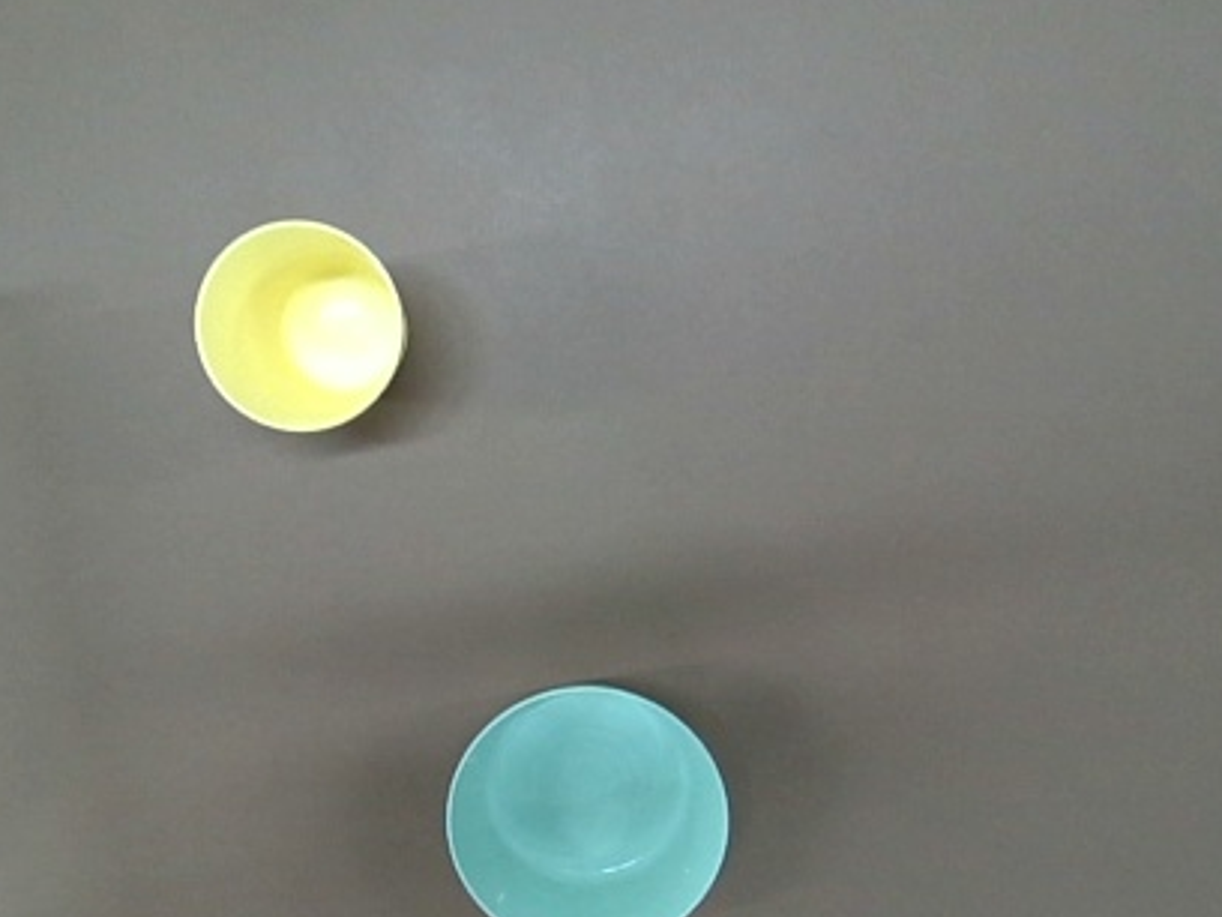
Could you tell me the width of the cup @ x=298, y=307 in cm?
around 8.5 centimeters
